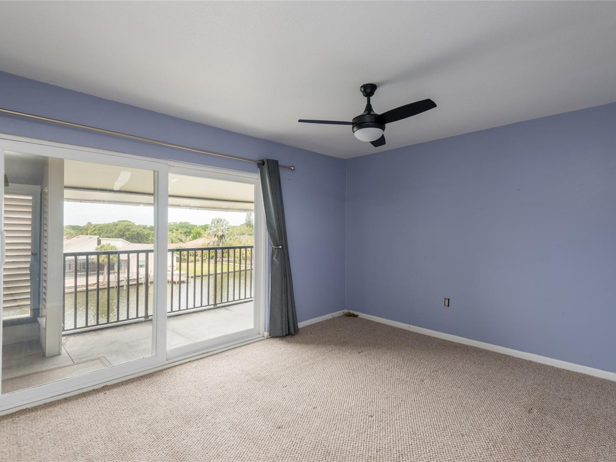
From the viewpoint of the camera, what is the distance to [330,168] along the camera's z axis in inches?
192

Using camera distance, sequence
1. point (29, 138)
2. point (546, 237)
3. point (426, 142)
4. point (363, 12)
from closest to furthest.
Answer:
point (363, 12), point (29, 138), point (546, 237), point (426, 142)

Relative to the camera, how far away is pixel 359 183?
194 inches

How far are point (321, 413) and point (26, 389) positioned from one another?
7.47ft

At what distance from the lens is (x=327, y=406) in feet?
7.93

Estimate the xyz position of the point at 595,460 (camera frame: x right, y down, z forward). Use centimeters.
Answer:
(172, 137, 181)

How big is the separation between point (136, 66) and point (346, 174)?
339cm

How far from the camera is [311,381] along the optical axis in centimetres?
283

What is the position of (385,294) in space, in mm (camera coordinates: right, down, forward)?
(1144, 934, 4559)

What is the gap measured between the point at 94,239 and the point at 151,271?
57cm

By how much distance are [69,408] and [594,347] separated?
455cm

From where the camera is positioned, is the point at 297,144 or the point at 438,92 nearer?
the point at 438,92

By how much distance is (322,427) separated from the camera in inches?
85.3

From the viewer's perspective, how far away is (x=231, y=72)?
2362 mm

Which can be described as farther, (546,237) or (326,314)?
(326,314)

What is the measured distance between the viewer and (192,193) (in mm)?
3658

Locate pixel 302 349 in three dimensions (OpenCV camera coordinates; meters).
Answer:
(-0.05, 1.35, 3.59)

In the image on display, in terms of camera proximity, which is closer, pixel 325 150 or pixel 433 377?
pixel 433 377

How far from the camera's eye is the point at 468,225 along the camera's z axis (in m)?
3.72

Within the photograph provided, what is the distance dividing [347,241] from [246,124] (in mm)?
2480

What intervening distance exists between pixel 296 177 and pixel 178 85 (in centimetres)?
206

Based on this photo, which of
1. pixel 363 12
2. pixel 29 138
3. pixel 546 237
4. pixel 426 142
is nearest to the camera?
pixel 363 12

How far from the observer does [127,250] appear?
3049 millimetres
